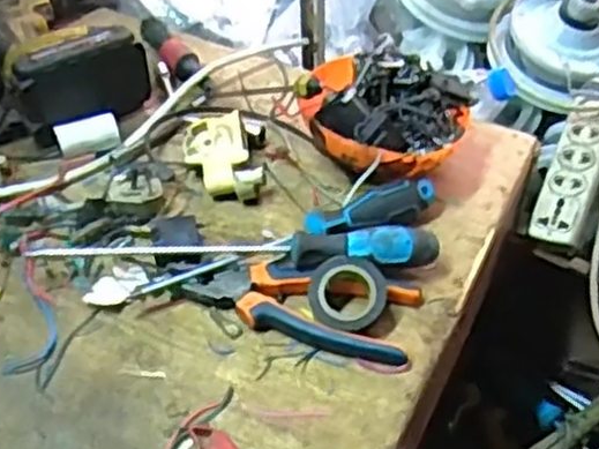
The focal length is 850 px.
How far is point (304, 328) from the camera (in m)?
0.629
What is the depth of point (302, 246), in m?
0.637
